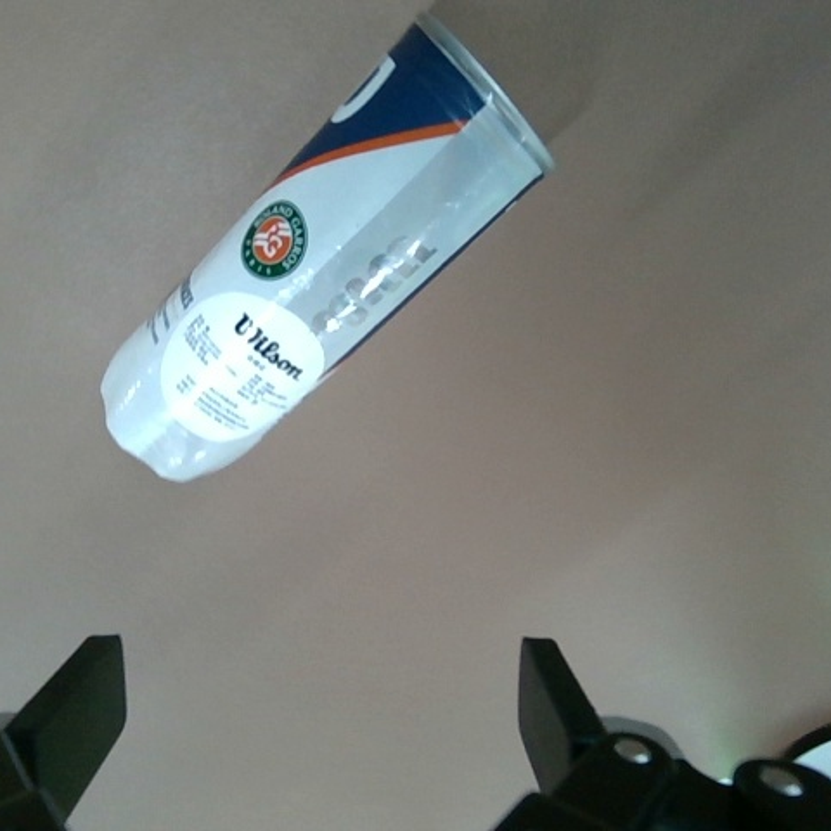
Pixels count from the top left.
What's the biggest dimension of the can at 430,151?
20.6 centimetres.
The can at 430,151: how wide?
6.7 centimetres.
